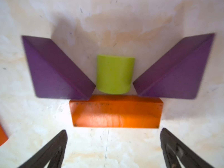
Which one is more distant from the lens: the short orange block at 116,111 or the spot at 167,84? The short orange block at 116,111
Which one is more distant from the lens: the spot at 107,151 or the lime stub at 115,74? The spot at 107,151
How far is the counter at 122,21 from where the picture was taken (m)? 0.083 meters
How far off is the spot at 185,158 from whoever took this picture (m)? 0.068 meters
